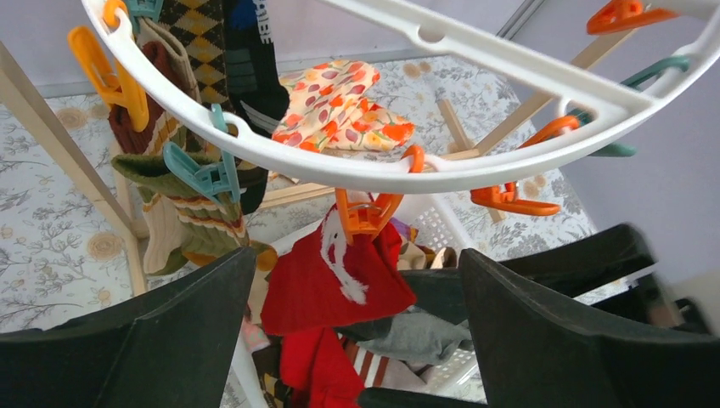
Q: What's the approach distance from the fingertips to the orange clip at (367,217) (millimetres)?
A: 27 millimetres
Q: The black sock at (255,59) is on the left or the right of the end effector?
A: left
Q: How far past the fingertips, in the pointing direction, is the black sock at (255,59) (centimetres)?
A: 27.4 centimetres
